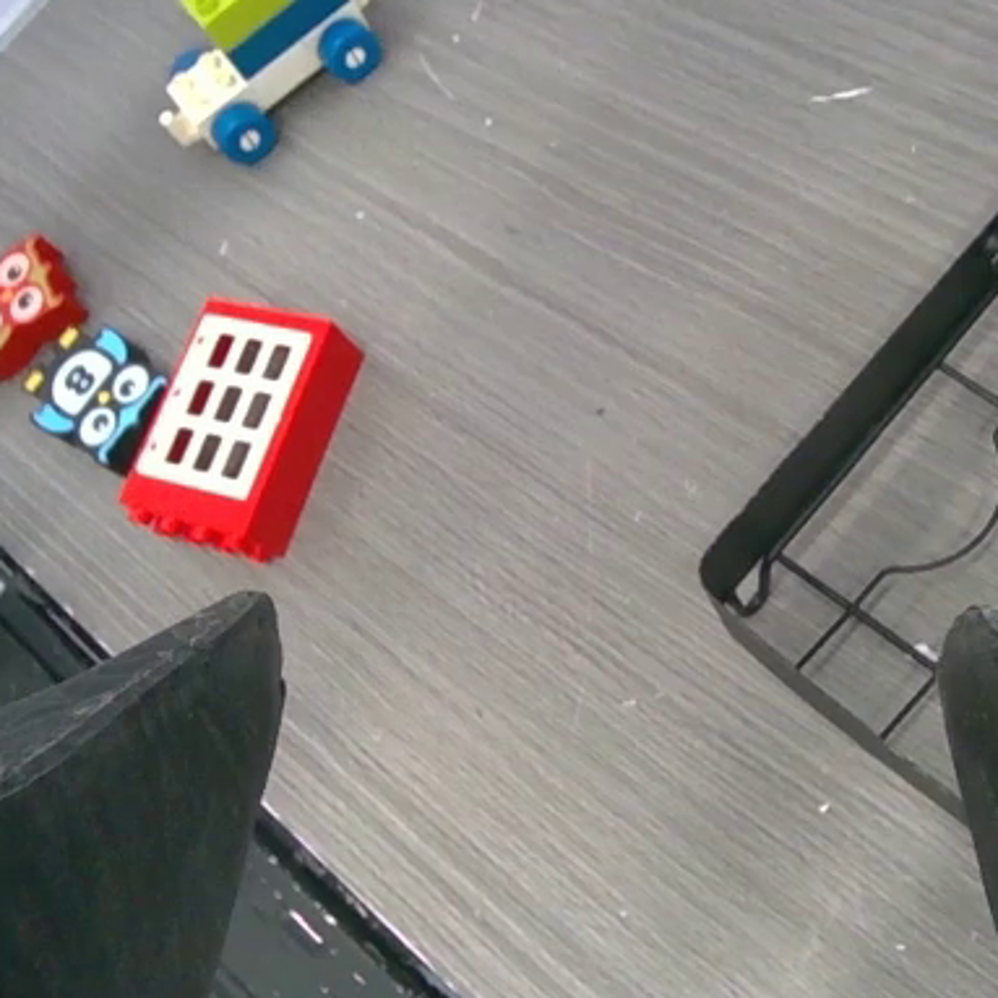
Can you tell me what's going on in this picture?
A gripper's dark fingers hang over a grey wood-grain surface with some colourful toy bricks, a toy vehicle and part of a black wire rack or basket.
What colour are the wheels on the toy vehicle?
Blue with whitish centres
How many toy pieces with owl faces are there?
Two
What would a ruler say the red block at pixel <238, 428> is, lengthwise?
approximately 10.1 cm
What does the red block at pixel <238, 428> measure across?
approximately 6.8 cm
